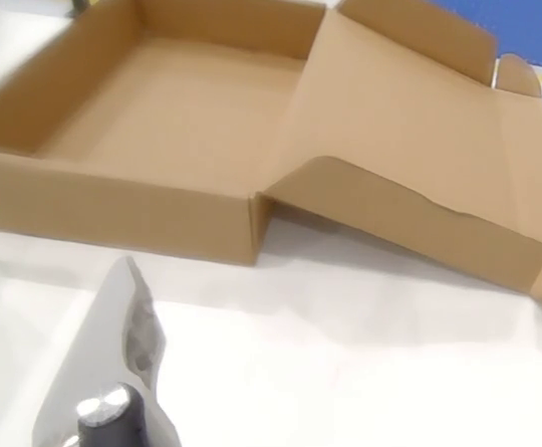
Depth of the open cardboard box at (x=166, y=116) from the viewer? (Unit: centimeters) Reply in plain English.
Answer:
The depth of the open cardboard box at (x=166, y=116) is 48.8cm.
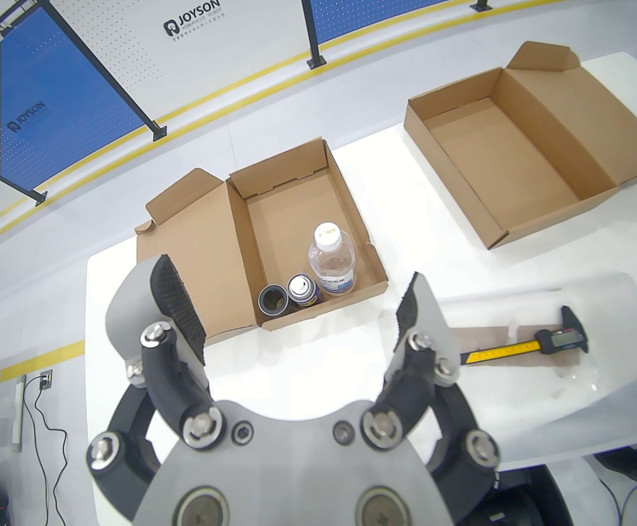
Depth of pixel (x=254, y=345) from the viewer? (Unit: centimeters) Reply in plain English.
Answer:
The depth of pixel (x=254, y=345) is 43.7cm.
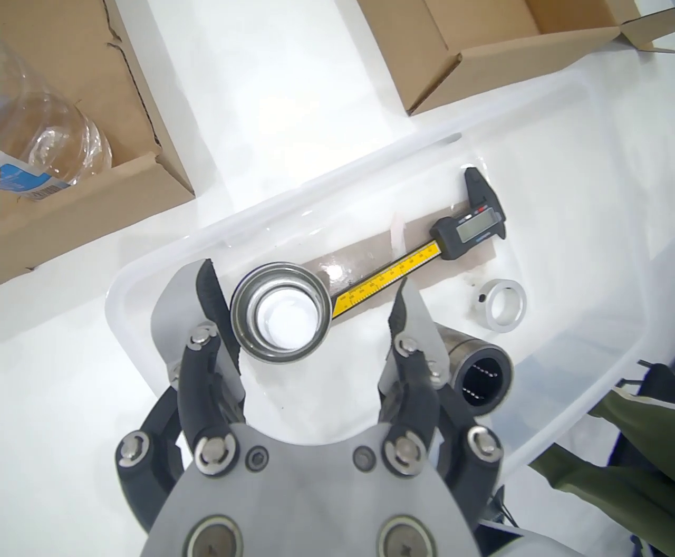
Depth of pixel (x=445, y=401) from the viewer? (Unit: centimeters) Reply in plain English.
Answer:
The depth of pixel (x=445, y=401) is 8.2cm.
